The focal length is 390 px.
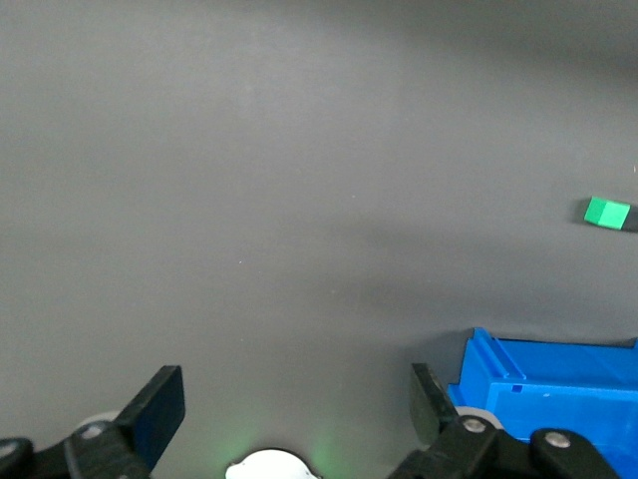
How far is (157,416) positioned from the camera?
0.418 ft

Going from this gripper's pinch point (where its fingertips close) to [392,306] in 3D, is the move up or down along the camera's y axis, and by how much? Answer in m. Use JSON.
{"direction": "down", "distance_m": 0.042}

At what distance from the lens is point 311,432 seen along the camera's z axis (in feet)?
2.35

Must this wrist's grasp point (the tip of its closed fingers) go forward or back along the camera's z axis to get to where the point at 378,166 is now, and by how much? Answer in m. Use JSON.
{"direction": "forward", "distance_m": 0.414}

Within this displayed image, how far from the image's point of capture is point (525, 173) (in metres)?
0.57

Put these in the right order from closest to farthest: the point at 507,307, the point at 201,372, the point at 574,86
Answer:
the point at 574,86, the point at 507,307, the point at 201,372

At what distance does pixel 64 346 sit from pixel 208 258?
12.64 inches

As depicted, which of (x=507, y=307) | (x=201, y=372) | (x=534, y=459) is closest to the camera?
(x=534, y=459)

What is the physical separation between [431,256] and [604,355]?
315mm

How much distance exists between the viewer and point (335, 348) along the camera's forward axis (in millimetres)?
665

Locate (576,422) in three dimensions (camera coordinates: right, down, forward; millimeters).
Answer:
(436, 306, 656)

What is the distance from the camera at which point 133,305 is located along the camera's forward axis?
0.66 m

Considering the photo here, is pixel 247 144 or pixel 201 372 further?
pixel 201 372

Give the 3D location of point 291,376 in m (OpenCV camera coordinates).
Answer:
(-0.054, 0.235, 0.683)

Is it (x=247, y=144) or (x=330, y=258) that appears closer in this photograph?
(x=247, y=144)

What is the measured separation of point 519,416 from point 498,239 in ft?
1.03

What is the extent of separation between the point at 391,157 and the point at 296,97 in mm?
163

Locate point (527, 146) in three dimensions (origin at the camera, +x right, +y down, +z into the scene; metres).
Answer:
(0.302, -0.143, 0.564)

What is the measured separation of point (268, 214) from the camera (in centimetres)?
60.5

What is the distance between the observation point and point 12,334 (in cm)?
67.8

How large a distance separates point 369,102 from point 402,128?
61 millimetres

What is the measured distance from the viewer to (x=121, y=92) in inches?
22.16

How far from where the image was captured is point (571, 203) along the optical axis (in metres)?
0.58

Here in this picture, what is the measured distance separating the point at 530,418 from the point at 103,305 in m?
0.76

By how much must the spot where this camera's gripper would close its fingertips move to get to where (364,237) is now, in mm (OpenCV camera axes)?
(77, -73, 445)

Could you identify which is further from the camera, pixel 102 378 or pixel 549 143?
pixel 102 378

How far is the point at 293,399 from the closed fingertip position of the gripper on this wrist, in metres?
0.58
